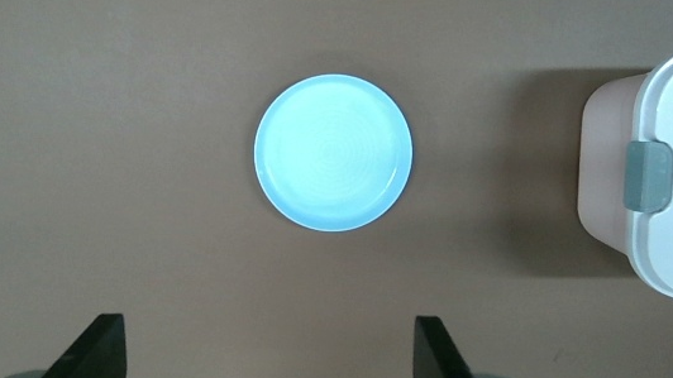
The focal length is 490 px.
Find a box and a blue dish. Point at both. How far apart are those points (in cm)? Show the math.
Box: at (650, 177), depth ≈ 44.3 cm
Blue dish: at (333, 154), depth ≈ 59.1 cm
Gap across the image ≈ 28.0 cm
Depth gap = 59.1 - 44.3 = 14.8 cm
Straight-line distance = sqrt(gap across the image^2 + depth gap^2) = sqrt(28.0^2 + 14.8^2) = 31.7 cm
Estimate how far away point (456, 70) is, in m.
0.588
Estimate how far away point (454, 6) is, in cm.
58.1
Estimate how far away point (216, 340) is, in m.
0.618
